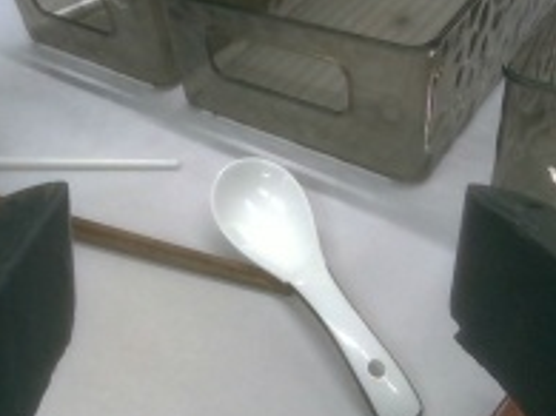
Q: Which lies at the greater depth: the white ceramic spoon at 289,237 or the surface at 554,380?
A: the white ceramic spoon at 289,237
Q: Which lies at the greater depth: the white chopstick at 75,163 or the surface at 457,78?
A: the white chopstick at 75,163
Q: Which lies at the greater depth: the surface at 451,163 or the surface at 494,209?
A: the surface at 451,163
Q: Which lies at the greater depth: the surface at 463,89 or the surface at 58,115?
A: the surface at 58,115
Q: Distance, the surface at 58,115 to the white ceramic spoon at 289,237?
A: ~188 mm
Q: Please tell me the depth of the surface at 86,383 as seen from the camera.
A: ~245 mm
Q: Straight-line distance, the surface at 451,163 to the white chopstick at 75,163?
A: ~199 mm
